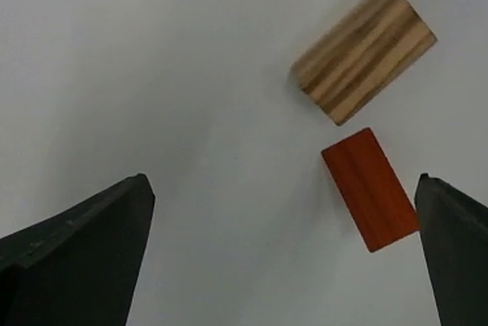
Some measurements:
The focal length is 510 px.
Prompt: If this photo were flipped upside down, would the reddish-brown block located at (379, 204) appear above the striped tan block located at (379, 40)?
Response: yes

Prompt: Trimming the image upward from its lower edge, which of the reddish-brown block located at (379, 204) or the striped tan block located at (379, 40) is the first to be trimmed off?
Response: the reddish-brown block

